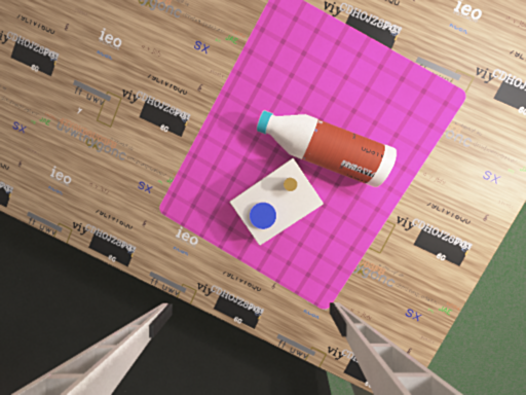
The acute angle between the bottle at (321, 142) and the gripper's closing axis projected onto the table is 22 deg.
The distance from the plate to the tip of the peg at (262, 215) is 6 mm.
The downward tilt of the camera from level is 83 deg.
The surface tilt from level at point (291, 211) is 0 deg.
